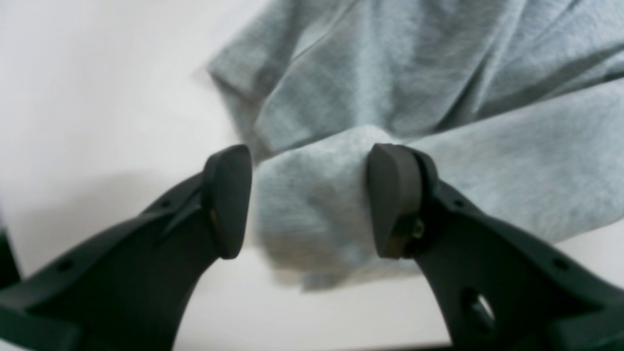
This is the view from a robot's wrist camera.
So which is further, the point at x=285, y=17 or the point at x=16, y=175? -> point at x=16, y=175
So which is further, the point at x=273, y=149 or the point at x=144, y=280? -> point at x=273, y=149
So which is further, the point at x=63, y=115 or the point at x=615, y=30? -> point at x=63, y=115
